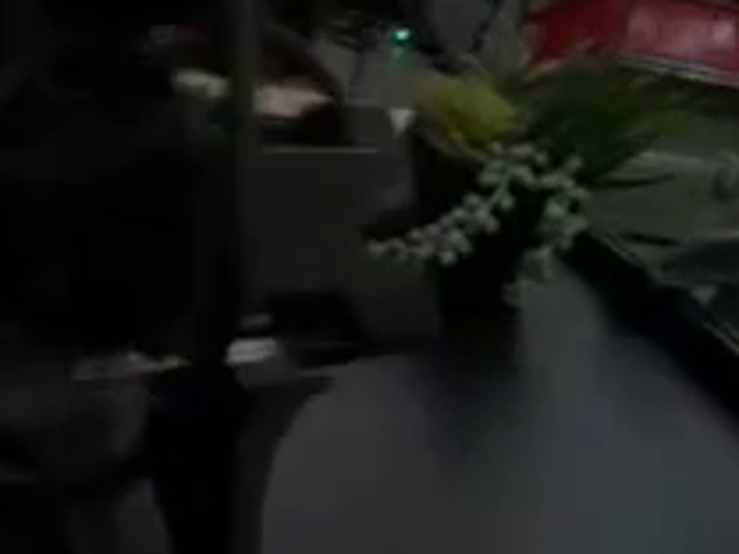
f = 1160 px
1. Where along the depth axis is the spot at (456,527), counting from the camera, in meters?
Looks like 0.396 m.
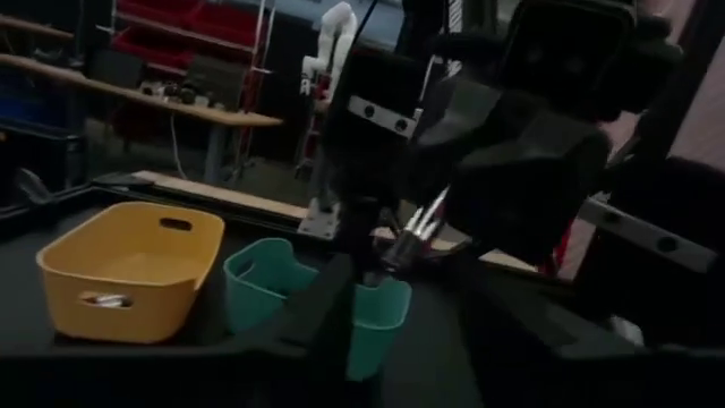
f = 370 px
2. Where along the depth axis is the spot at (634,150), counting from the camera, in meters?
Looks like 0.490 m.
